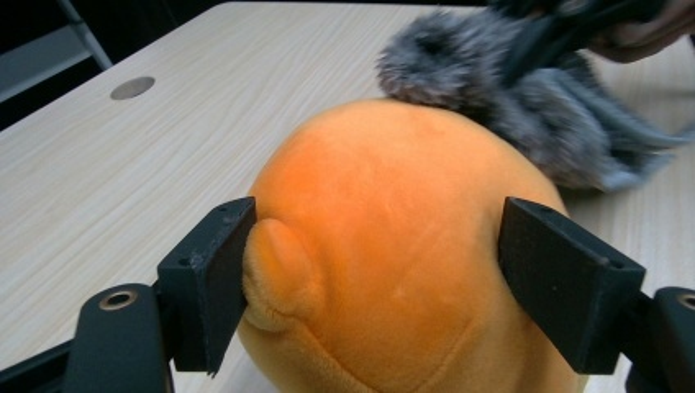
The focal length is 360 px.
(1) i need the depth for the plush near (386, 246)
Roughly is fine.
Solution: Roughly 9 cm from the viewpoint.
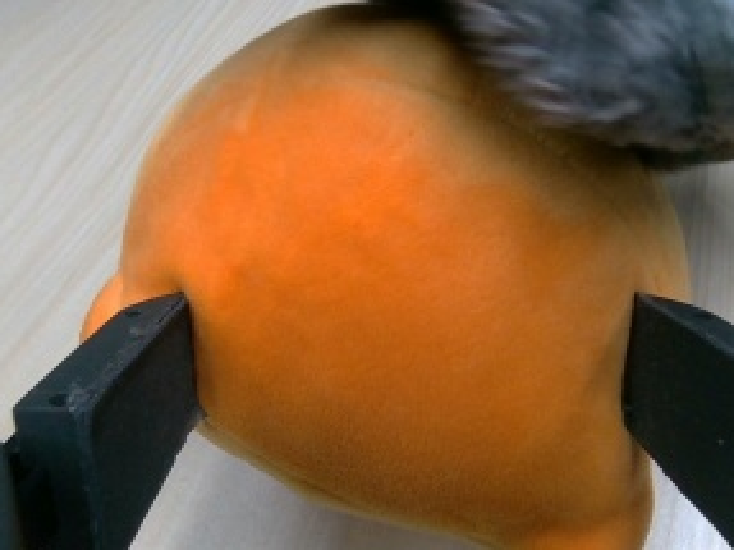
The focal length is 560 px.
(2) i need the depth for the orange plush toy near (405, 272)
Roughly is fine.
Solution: Roughly 8 cm from the viewpoint.
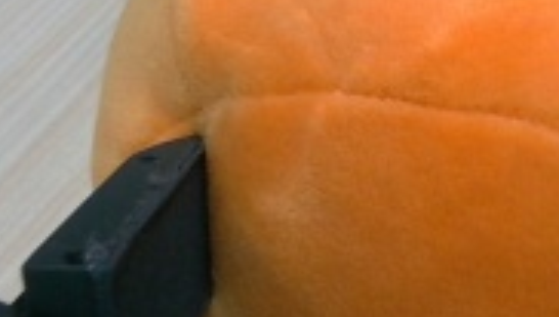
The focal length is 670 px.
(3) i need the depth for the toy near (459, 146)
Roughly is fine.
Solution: Roughly 7 cm from the viewpoint.
